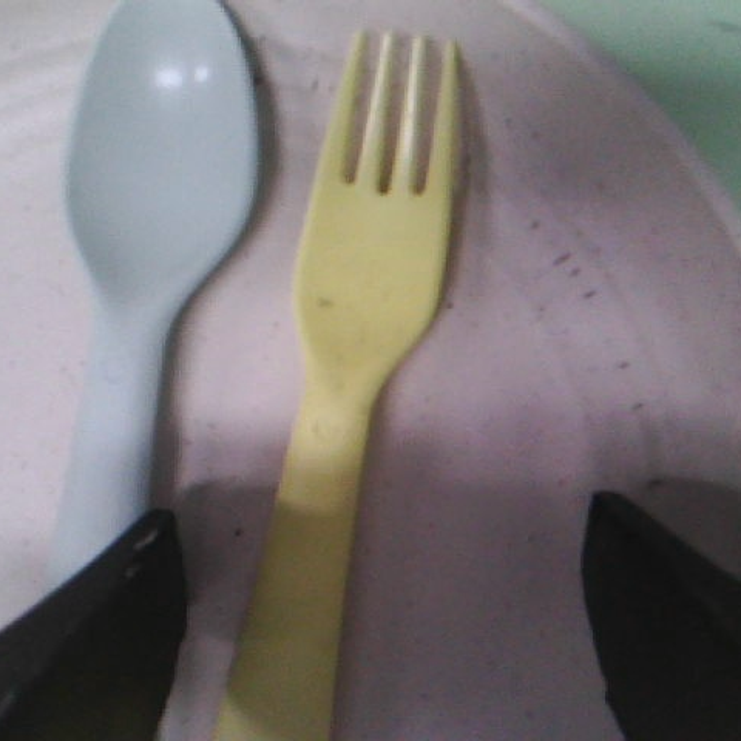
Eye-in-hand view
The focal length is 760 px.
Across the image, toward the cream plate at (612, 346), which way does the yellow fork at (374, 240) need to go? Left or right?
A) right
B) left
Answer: A
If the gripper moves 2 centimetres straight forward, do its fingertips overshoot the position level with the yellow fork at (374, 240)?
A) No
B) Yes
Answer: A
